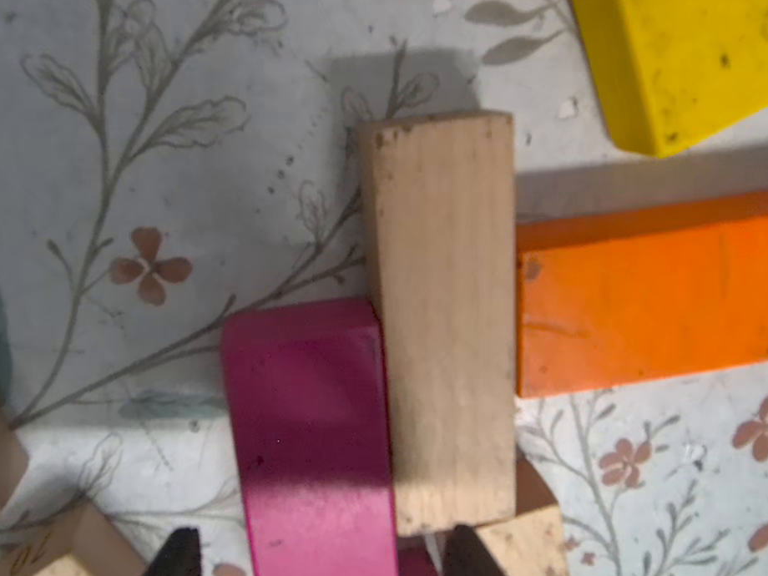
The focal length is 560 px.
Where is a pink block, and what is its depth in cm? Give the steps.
Position in the image: (304, 355)
Opposite edges: (240, 476), (389, 455)
Span in pixels = √((389 - 240)² + (476 - 455)²) = 150 px
Real span ≈ 2.7 cm
Distance from the camera = focal length × real span / span in pixels = 560 × 2.7 / 150 = 10.1 cm
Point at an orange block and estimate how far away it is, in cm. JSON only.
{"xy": [660, 292], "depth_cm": 10.3}
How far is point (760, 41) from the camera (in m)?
0.093
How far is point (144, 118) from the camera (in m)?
0.099
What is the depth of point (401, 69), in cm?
10.2
